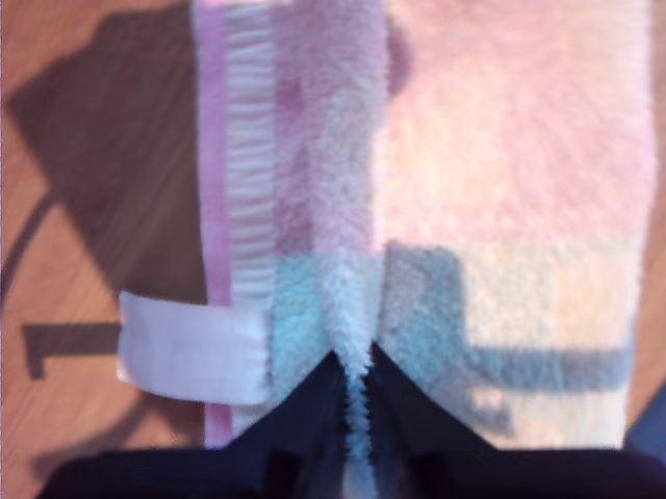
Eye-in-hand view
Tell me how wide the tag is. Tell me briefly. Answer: The true width of the tag is 3.1 centimeters.
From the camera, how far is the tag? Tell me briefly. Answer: The tag has a depth from the camera of 14.9 centimeters.
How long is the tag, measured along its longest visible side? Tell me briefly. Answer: A ruler laid along the tag would read about 4.8 centimeters.
